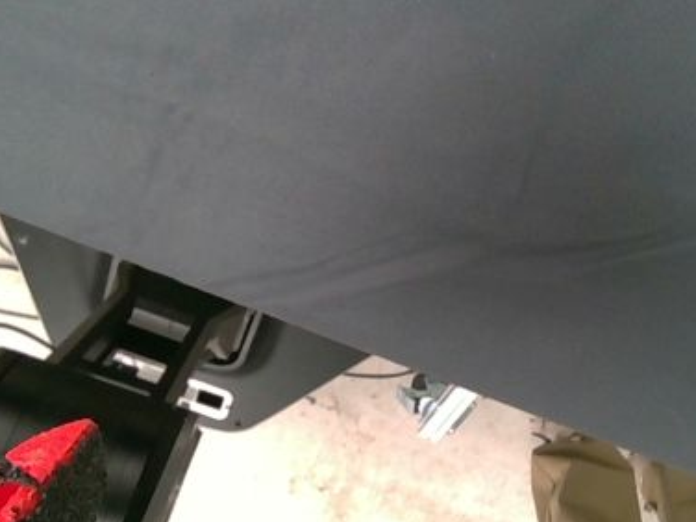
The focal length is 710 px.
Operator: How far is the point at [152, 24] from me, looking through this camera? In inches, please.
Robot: 9.6
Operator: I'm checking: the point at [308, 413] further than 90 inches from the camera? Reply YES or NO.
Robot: NO.
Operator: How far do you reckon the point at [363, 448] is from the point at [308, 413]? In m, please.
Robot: 0.135
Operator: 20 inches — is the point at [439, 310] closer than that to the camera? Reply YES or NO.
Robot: YES.
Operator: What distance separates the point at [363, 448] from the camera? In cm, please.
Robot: 138.9
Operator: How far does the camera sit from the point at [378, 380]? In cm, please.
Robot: 132.2
